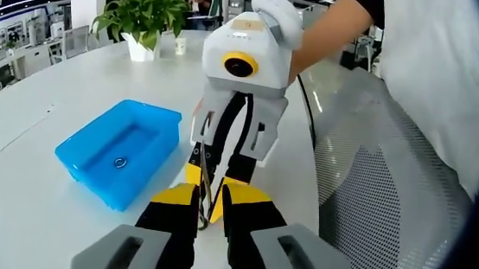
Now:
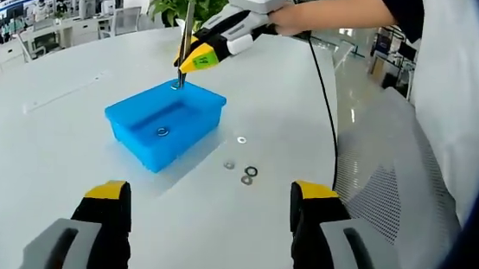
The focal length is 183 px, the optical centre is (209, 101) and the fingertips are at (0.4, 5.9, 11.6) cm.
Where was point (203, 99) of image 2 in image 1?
[157, 117]
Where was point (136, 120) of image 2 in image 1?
[89, 155]
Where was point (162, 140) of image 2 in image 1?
[121, 172]
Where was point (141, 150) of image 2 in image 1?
[101, 188]
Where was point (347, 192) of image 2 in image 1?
[330, 182]
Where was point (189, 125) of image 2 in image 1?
[148, 150]
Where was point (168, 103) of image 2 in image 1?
[120, 128]
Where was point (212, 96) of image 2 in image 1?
[166, 113]
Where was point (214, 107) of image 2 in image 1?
[171, 125]
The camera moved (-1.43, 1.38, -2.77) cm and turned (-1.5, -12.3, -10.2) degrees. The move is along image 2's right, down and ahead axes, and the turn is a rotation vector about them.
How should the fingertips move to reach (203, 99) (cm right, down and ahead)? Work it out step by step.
In image 1: (157, 117)
Lens distortion: small
Without the rotation = (157, 117) rotated by (1.5, 12.3, 10.2) degrees = (196, 106)
Disparity in x = 196 - 203 = -7 px, too small to triangulate
Depth ≈ 33.2 cm
Right of the camera = (x - centre x) × depth / focal length = (203 - 209) × 33.2 / 183 = -1.1 cm
Down from the camera = (y - centre y) × depth / focal length = (99 - 101) × 33.2 / 183 = -0.4 cm
Offset = (right, down, depth) - fingertips = (-1.1, -0.4, 33.2) - (0.4, 5.9, 11.6) = (-1.5, -6.3, 21.6) cm
Would the fingertips close on that exact spot? no
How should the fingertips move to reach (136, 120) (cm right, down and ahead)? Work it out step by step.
In image 1: (89, 155)
Lens distortion: too large to triangulate
Depth ≈ 30.0 cm
Right of the camera ≈ -12.8 cm
Down from the camera ≈ 3.3 cm
Offset = (right, down, depth) - fingertips = (-12.8, 3.3, 30.0) - (0.4, 5.9, 11.6) = (-13.2, -2.6, 18.4) cm
Would the fingertips close on that exact spot? no
